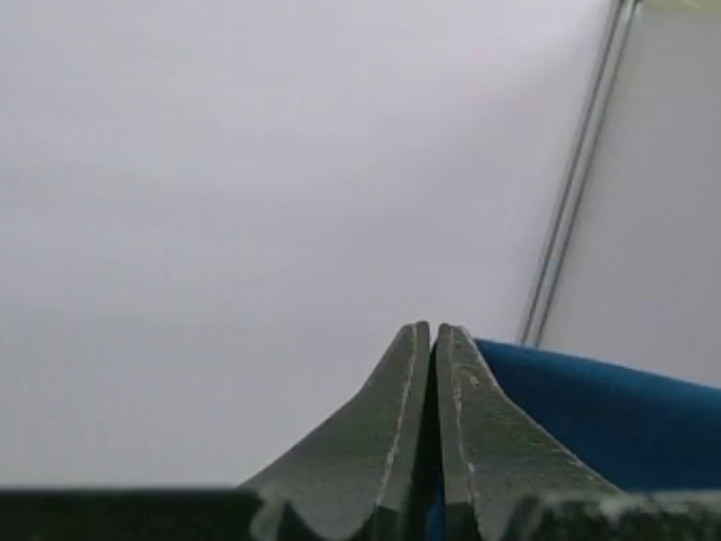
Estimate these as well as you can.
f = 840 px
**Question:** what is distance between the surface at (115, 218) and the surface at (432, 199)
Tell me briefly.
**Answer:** roughly 40.9 cm

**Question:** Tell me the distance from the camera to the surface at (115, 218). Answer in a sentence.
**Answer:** The depth is 89.1 cm.

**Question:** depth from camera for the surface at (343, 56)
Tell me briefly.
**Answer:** 97.1 cm from the camera.

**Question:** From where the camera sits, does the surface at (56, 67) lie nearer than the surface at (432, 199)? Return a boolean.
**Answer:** True

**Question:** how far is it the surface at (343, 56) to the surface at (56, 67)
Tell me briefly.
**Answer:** Around 31.5 cm.

